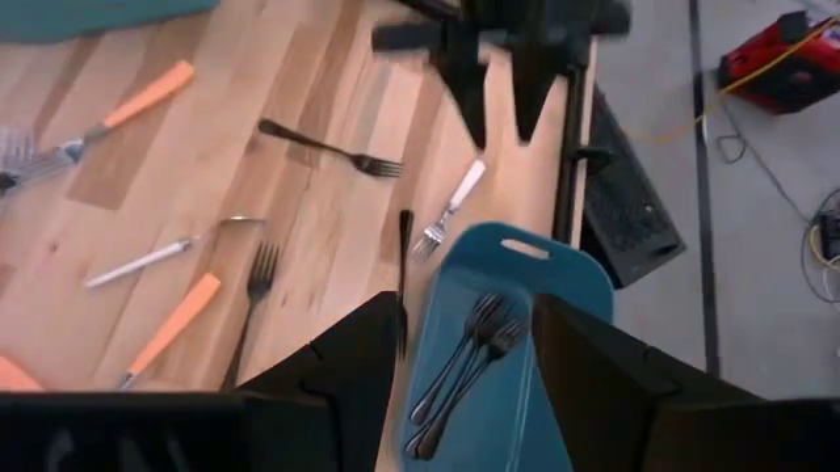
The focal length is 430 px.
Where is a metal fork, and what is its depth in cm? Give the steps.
Position in the image: (488, 303)
Opposite edges: (412, 420), (494, 293)
Span in the image = sqrt((494 - 412)^2 + (420 - 293)^2) = 151 px
Real span ≈ 17.3 cm
Distance from the camera = focal length * real span / span in the image = 430 * 17.3 / 151 = 49.3 cm
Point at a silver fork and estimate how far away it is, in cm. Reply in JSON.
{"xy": [433, 237], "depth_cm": 51.8}
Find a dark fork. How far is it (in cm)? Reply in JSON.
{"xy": [377, 168], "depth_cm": 52.0}
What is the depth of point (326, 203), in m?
0.489
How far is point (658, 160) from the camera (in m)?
1.910
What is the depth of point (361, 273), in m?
0.481
